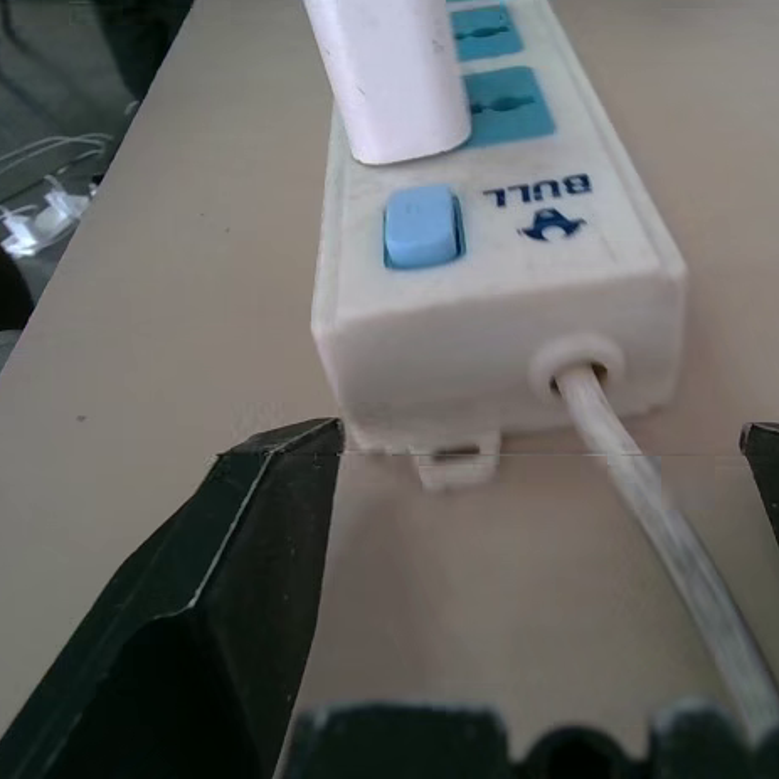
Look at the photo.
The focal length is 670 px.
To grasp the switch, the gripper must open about 1.3 cm.
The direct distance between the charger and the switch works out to 3.5 cm.
